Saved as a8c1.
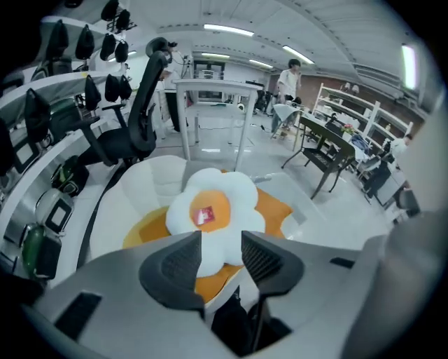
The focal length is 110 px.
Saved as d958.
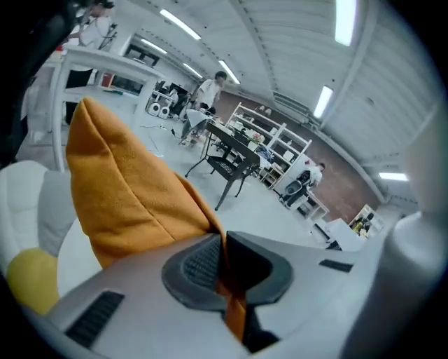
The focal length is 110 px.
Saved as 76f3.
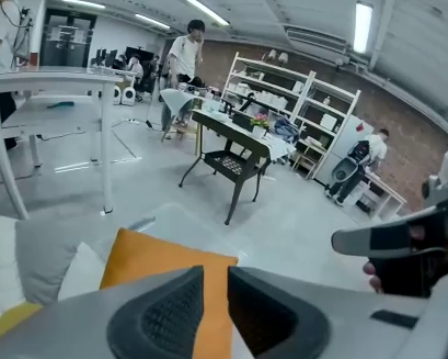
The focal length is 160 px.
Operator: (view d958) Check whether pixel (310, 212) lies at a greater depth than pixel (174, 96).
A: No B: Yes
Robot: A
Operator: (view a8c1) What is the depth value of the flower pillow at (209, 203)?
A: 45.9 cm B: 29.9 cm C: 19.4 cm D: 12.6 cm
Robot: B
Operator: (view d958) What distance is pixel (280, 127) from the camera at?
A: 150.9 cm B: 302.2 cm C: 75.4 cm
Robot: B
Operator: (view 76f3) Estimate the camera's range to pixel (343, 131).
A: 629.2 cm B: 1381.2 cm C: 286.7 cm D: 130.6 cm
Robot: C
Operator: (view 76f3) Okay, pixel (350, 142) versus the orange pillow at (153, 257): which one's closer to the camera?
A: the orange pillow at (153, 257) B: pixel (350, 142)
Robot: A
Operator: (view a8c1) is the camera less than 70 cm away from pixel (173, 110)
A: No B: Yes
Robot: A
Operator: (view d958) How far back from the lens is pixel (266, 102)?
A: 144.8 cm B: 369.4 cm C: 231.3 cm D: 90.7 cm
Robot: B
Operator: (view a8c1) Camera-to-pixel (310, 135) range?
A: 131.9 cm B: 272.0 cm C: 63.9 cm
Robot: B
